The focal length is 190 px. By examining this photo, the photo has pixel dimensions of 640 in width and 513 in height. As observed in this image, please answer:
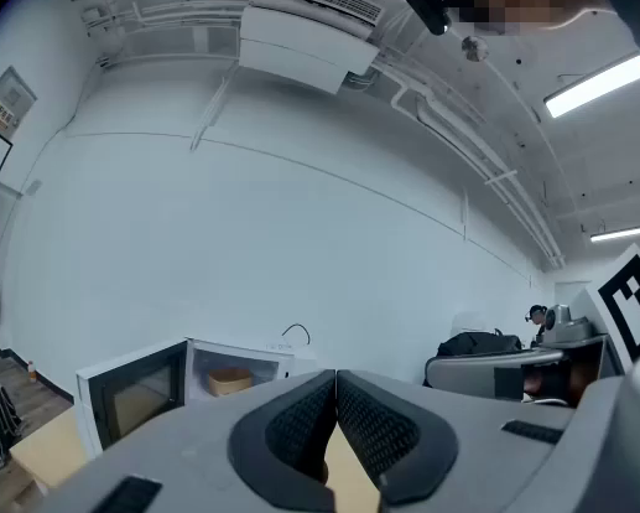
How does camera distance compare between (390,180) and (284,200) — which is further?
(390,180)

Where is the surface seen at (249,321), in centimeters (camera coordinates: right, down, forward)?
(-41.1, 36.8, 100.2)

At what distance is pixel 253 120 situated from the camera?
125.4cm

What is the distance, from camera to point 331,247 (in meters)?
1.24

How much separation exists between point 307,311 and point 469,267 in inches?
70.42

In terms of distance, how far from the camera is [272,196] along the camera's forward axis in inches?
46.75

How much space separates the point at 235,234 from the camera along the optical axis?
1.07 m

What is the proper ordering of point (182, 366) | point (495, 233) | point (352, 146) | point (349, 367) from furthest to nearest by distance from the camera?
point (495, 233)
point (352, 146)
point (349, 367)
point (182, 366)

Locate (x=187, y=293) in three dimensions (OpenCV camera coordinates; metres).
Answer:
(-0.752, 0.189, 0.928)

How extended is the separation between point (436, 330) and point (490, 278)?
1.21m

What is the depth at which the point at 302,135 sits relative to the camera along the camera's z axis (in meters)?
1.35

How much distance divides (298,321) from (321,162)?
113.5cm

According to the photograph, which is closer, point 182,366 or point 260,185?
point 182,366

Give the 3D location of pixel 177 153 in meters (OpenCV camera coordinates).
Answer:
(-0.963, -0.724, 1.045)

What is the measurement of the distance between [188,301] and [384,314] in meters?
1.28

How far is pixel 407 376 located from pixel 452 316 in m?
0.73

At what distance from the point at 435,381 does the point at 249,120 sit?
5.646ft

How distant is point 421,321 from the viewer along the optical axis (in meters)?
1.36

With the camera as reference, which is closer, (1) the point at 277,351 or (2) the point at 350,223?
(1) the point at 277,351

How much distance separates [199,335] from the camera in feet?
1.66

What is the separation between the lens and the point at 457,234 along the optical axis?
1.68 m

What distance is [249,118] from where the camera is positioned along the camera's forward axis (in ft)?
4.10

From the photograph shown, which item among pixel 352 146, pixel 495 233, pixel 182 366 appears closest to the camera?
pixel 182 366
